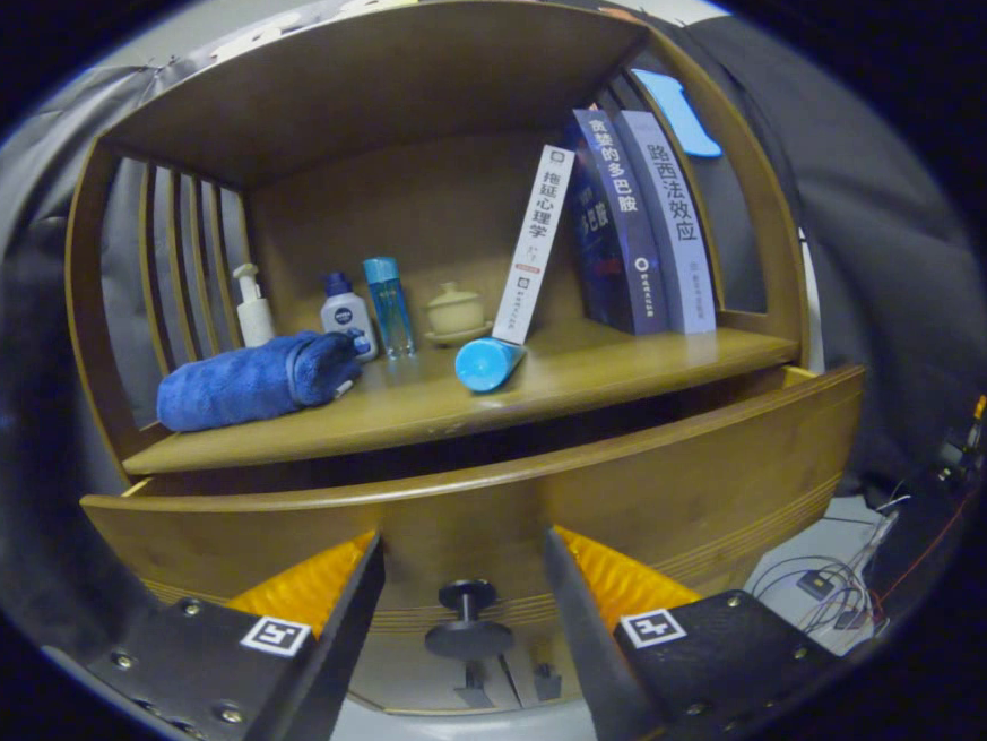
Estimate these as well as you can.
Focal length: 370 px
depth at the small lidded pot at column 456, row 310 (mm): 406
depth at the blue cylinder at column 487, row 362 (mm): 209
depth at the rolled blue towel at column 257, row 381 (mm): 243
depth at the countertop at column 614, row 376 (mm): 200
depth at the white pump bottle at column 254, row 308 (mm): 408
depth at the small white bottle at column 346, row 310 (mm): 440
